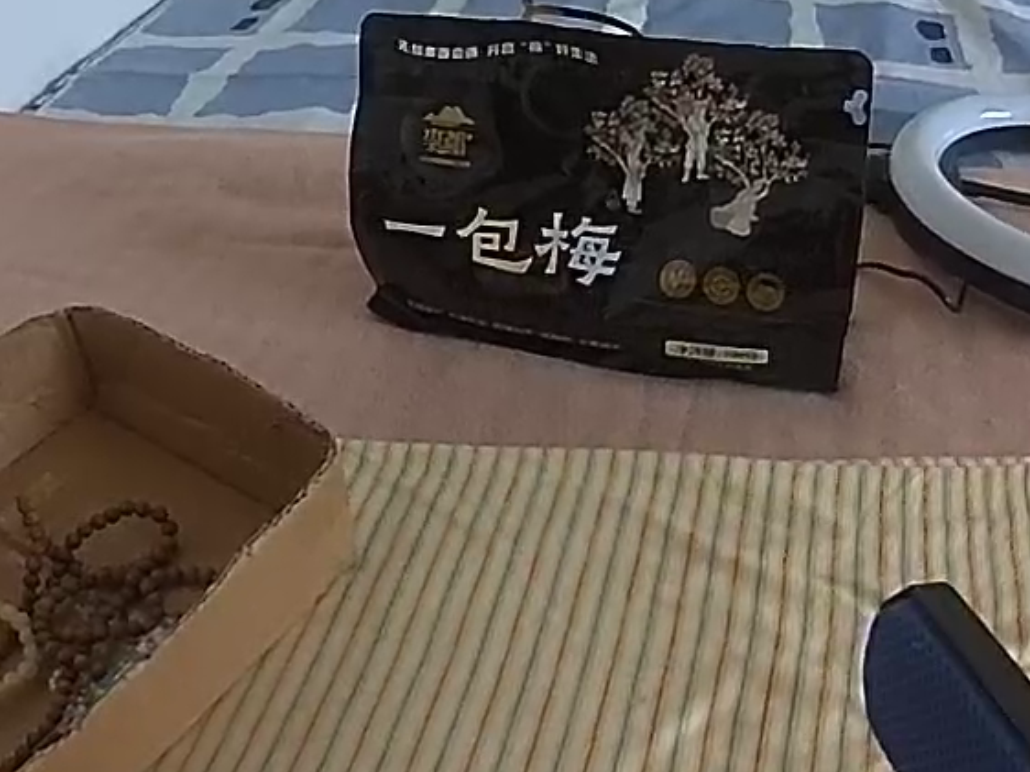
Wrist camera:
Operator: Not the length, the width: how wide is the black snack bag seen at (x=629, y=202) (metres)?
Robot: It measures about 0.149 m.
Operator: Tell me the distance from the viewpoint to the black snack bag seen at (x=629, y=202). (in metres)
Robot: Roughly 0.492 m from the viewpoint.
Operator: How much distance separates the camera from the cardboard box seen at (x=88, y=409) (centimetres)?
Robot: The cardboard box seen at (x=88, y=409) sits about 50.8 cm away.
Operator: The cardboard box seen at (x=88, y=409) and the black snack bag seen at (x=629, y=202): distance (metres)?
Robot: 0.263 m or so.
